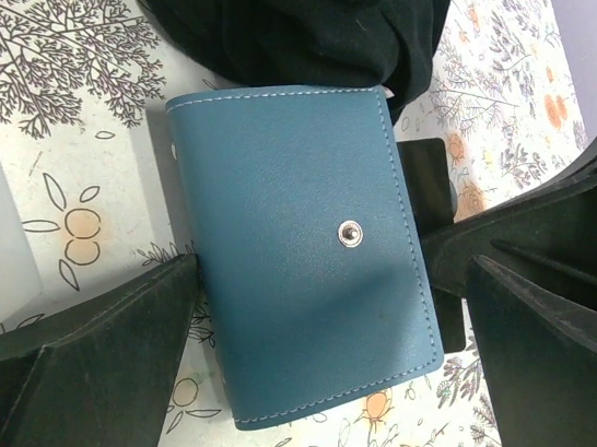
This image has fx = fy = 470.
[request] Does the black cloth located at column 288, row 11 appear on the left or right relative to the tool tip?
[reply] Left, no doubt.
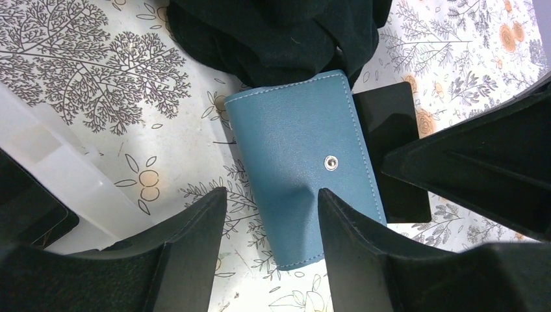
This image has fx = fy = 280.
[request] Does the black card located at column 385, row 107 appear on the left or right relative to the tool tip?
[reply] Right, no doubt.
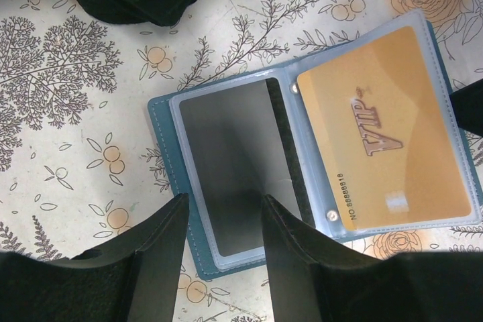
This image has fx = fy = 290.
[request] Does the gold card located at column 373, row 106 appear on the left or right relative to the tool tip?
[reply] Right, no doubt.
